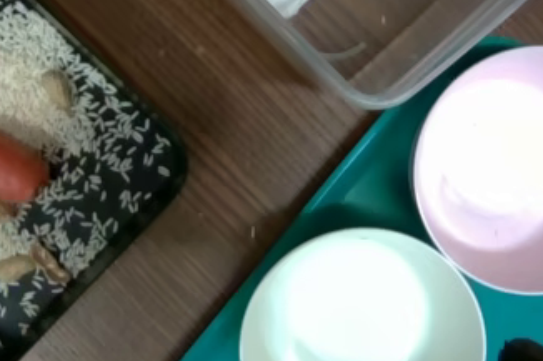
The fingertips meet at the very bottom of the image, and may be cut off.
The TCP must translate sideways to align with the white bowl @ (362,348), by 6.8 cm to the right.
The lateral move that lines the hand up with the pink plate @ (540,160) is 16.4 cm to the right.
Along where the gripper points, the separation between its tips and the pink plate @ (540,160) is 19.5 cm.
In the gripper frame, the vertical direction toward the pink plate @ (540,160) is down.
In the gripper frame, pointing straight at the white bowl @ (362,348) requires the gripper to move down.
